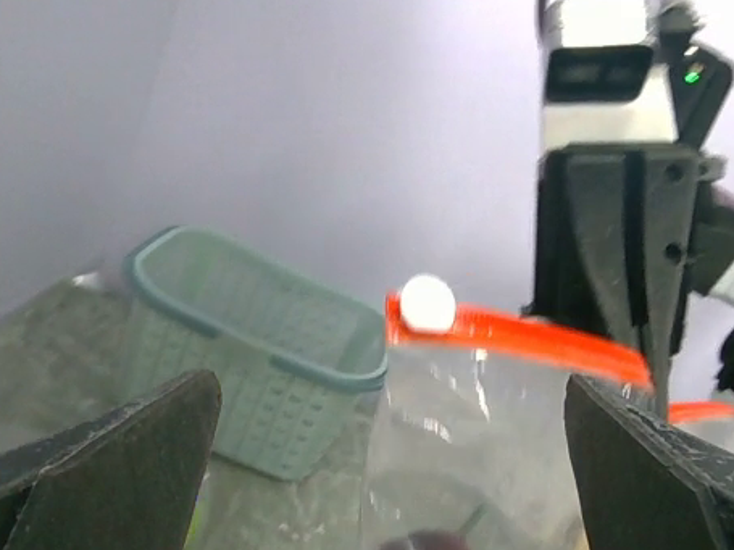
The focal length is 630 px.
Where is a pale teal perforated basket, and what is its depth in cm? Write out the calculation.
Pixel: (308, 389)
Edge pixels: (134, 302), (353, 409)
Span in pixels = √((353 − 134)² + (409 − 302)²) = 244 px
Actual span ≈ 24.1 cm
Distance = focal length × actual span / span in pixels = 630 × 24.1 / 244 = 62.2 cm
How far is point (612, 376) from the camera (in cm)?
22.4
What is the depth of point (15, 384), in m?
0.655
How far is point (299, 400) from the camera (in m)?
0.642
